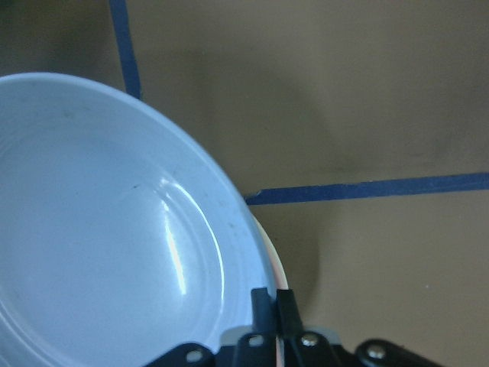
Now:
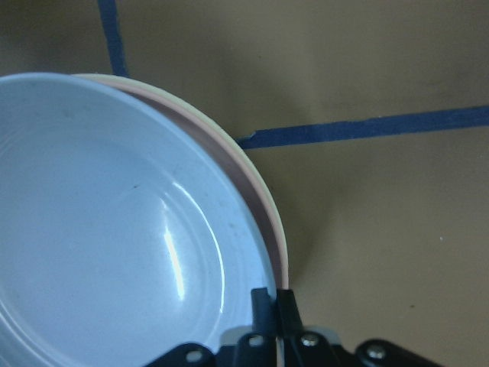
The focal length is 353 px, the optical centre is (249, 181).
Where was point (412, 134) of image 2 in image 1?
[398, 197]
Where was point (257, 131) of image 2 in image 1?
[262, 190]
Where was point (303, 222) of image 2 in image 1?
[303, 270]
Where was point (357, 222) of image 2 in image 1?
[351, 271]
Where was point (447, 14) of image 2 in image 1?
[427, 98]
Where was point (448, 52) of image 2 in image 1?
[428, 129]
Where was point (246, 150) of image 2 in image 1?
[252, 205]
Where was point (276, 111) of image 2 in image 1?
[280, 173]
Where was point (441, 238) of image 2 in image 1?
[425, 286]
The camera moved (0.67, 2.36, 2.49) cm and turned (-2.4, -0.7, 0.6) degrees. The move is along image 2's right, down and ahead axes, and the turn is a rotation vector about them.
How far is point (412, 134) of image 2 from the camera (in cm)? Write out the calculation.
Same point in image 1: (398, 197)
Lens distortion: small
Corrected for the turn = (398, 197) rotated by (2.4, 0.7, -0.6) degrees = (403, 181)
Disparity in y = 181 − 134 = 47 px
Pixels from centre = 181 − 181 = 0 px
Depth = (focal length × move down − pixels from centre × move ahead) / disparity = (353 × 2.36 − 0 × 2.49) / 47 = (833.08 − 0) / 47 = 833.08 / 47 = 17.7 cm
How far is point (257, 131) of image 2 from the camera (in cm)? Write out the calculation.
Same point in image 1: (262, 190)
Lens distortion: small
Corrected for the turn = (262, 190) rotated by (2.4, 0.7, -0.6) degrees = (266, 175)
Disparity in y = 175 − 131 = 44 px
Pixels from centre = 175 − 181 = -6 px
Depth = (focal length × move down − pixels from centre × move ahead) / disparity = (353 × 2.36 − (-6) × 2.49) / 44 = (833.08 − (-14.94)) / 44 = 848.02 / 44 = 19.3 cm
